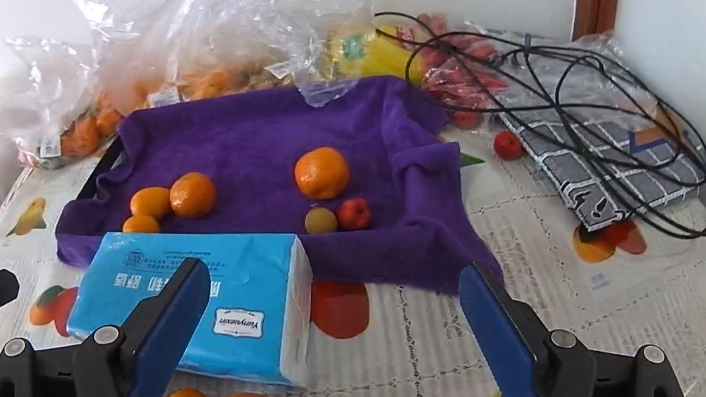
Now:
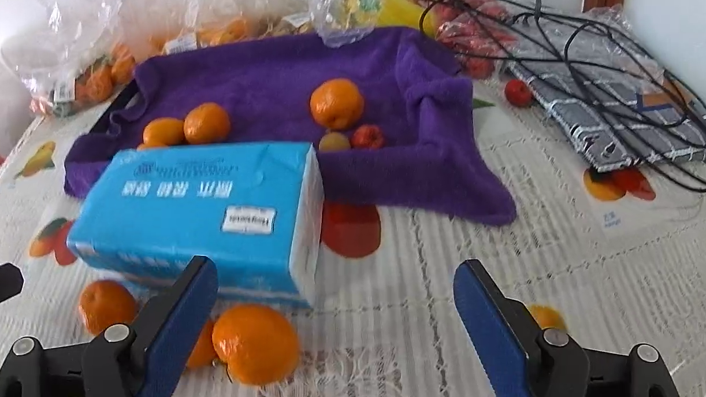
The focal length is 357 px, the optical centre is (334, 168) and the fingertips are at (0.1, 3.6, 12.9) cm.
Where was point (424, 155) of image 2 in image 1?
[411, 237]
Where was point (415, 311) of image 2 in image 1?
[402, 389]
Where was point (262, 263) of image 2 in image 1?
[254, 364]
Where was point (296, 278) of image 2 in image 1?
[287, 373]
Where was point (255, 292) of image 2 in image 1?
[250, 380]
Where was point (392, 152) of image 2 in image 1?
[378, 234]
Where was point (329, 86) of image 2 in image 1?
[313, 157]
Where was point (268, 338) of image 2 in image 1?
out of view
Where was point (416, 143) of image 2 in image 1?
[403, 217]
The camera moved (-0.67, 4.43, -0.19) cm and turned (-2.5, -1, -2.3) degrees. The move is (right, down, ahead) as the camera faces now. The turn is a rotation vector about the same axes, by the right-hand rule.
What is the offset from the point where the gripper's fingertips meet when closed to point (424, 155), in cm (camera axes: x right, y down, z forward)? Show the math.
In image 1: (411, 237)
Lens distortion: small
Corrected for the turn = (411, 237) rotated by (2.5, 1, 2.3) degrees = (414, 224)
Disparity in y = 224 − 155 = 69 px
Pixels from centre = 224 − 168 = 56 px
Depth = (focal length × move down − pixels from centre × move ahead) ÷ disparity = (357 × 4.43 − 56 × (-0.19)) ÷ 69 = (1581.51 − (-10.64)) ÷ 69 = 1592.15 ÷ 69 = 23.1 cm
Right of the camera = (x − centre x) × depth ÷ focal length = (424 − 334) × 23.1 ÷ 357 = 5.8 cm
Down from the camera = (y − centre y) × depth ÷ focal length = (155 − 168) × 23.1 ÷ 357 = -0.8 cm
Offset = (right, down, depth) − fingertips = (5.8, -0.8, 23.1) − (0.1, 3.6, 12.9) = (5.7, -4.4, 10.2) cm
Between the fingers? no
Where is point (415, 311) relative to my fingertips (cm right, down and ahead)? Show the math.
In image 1: (402, 389)
Lens distortion: too large to triangulate
Depth ≈ 18.7 cm
Right of the camera ≈ 4.5 cm
Down from the camera ≈ 8.1 cm
Offset = (right, down, depth) − fingertips = (4.5, 8.1, 18.7) − (0.1, 3.6, 12.9) = (4.4, 4.5, 5.8) cm
Between the fingers? no
